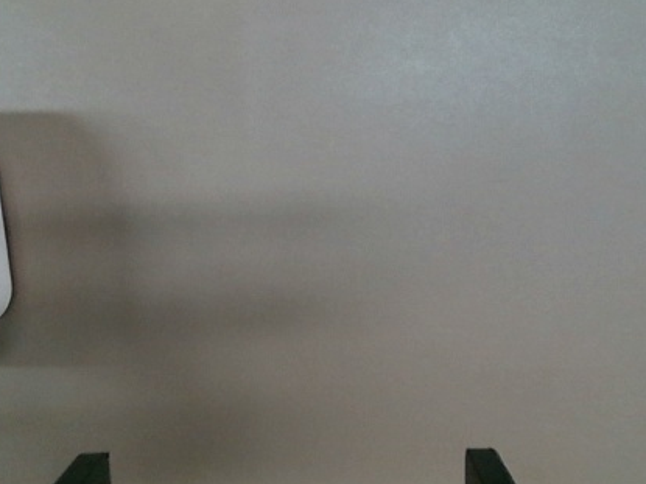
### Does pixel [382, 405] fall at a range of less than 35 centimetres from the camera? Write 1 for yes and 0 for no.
0

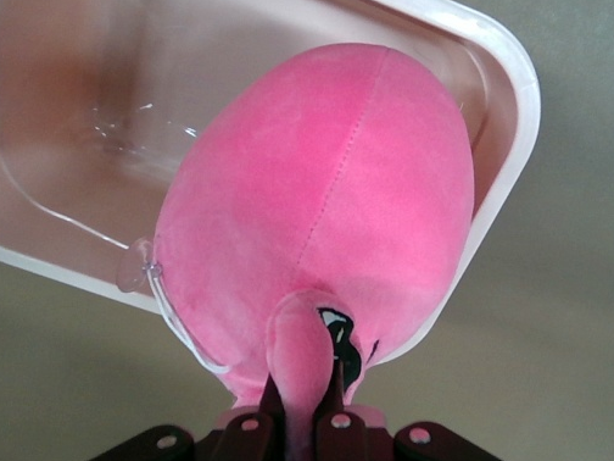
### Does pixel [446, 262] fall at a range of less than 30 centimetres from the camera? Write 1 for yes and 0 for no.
1

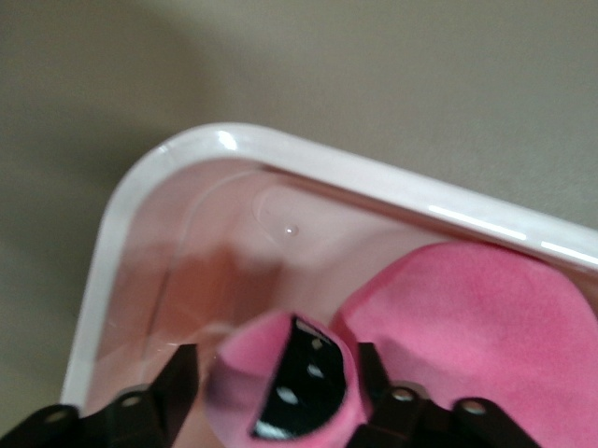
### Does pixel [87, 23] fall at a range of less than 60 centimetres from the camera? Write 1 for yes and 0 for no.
1

